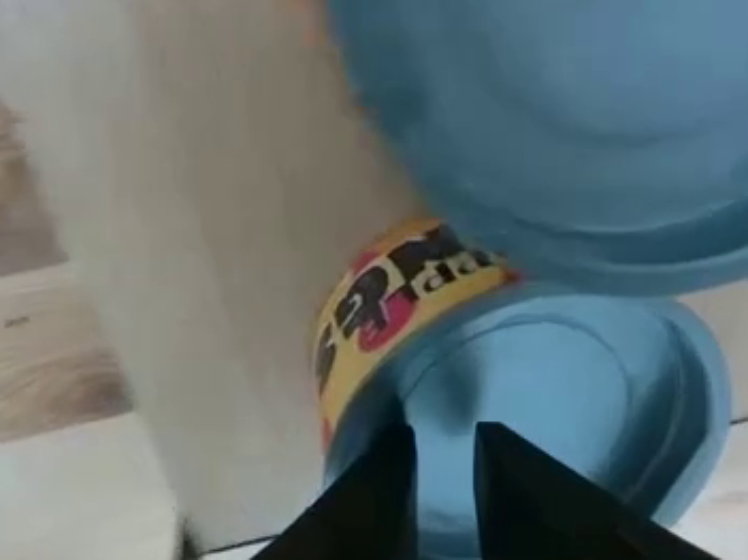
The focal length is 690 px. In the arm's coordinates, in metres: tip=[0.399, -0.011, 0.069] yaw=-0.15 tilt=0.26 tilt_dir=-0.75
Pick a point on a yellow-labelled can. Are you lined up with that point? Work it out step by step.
Yellow-labelled can: at (352, 337)
Spot straight below the gripper: (425, 421)
Error right in the image ≈ -0.011 m
Error up in the image ≈ 0.015 m
Image right, in the arm's axes = (cos(yaw), sin(yaw)) = (cos(-0.15), sin(-0.15)) = (0.989, -0.149)
Image up, in the arm's axes = (-sin(yaw), cos(yaw)) = (0.149, 0.989)
Move = error right · image right + error up · image up = -0.011 · (0.989, -0.149) + 0.015 · (0.149, 0.989) = (-0.009, 0.016) m
Goal = tip + move = (0.399, -0.011) + (-0.009, 0.016) = (0.390, 0.005) m
Distance to move = √((-0.009)² + 0.016²) = 0.018 m
Lined up (within 0.02 m)? 0.018 < 0.02, so yes
